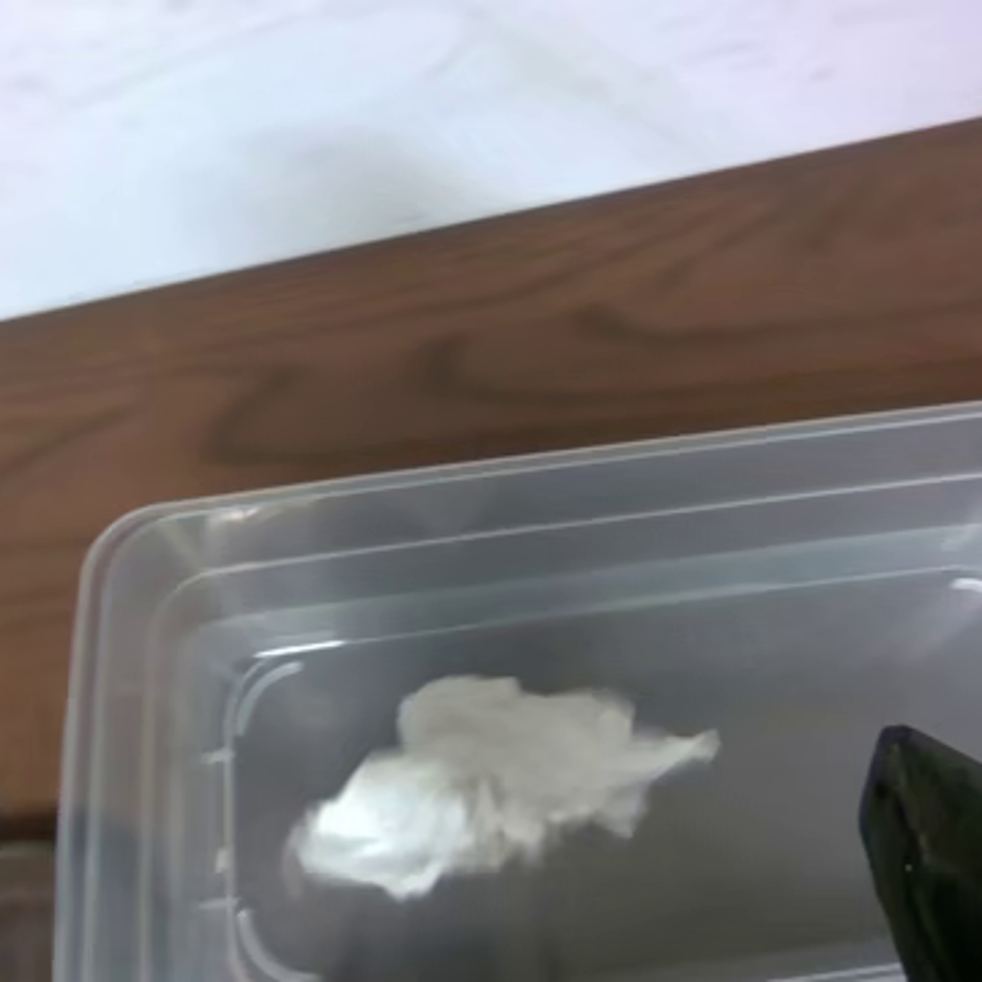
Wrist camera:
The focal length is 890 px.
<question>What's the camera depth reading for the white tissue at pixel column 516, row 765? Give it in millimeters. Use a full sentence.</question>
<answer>The image puts the white tissue at pixel column 516, row 765 at a depth of 249 millimetres.</answer>
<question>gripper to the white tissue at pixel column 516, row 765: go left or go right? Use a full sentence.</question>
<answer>In the photo, the white tissue at pixel column 516, row 765 is found to the right of the gripper.</answer>
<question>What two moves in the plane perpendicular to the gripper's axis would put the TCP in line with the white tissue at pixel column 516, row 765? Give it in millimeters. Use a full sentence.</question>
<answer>In gripper coordinates, pointing the fingers straight at the white tissue at pixel column 516, row 765 calls for a shift of 29 millimetres to the right and 103 millimetres down.</answer>
